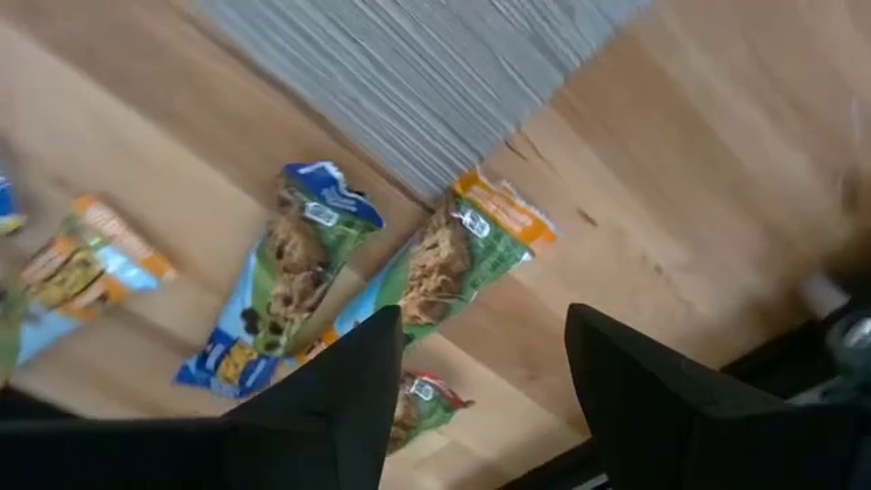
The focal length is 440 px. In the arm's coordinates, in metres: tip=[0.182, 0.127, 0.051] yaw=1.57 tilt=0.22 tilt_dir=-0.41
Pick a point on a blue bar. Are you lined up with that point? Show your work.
Blue bar: pixel (279, 274)
Spot straight below the gripper: (487, 204)
Offset right in the picture ≈ -0.079 m
Offset up in the picture ≈ -0.027 m
Picture right, in the arm's axes = (cos(yaw), sin(yaw)) = (cos(1.57), sin(1.57)) = (0.001, 1.000)
Picture up, in the arm's axes = (-sin(yaw), cos(yaw)) = (-1.000, 0.001)
Move = offset right × picture right + offset up × picture up = -0.079 × (0.001, 1.000) + (-0.027) × (-1.000, 0.001) = (0.027, -0.079) m
Target = tip + move = (0.182, 0.127) + (0.027, -0.079) = (0.209, 0.048) m
Distance to move = √(0.027² + (-0.079)²) = 0.083 m
Lined up (within 0.02 m)? 0.083 ≥ 0.02, so no
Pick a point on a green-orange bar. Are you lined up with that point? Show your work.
Green-orange bar: pixel (456, 266)
Spot straight below the gripper: (487, 204)
Offset right in the picture ≈ -0.010 m
Offset up in the picture ≈ -0.024 m
Picture right, in the arm's axes = (cos(yaw), sin(yaw)) = (cos(1.57), sin(1.57)) = (0.001, 1.000)
Picture up, in the arm's axes = (-sin(yaw), cos(yaw)) = (-1.000, 0.001)
Move = offset right × picture right + offset up × picture up = -0.010 × (0.001, 1.000) + (-0.024) × (-1.000, 0.001) = (0.024, -0.010) m
Target = tip + move = (0.182, 0.127) + (0.024, -0.010) = (0.206, 0.117) m
Distance to move = √(0.024² + (-0.010)²) = 0.026 m
Lined up (within 0.02 m)? 0.026 ≥ 0.02, so no
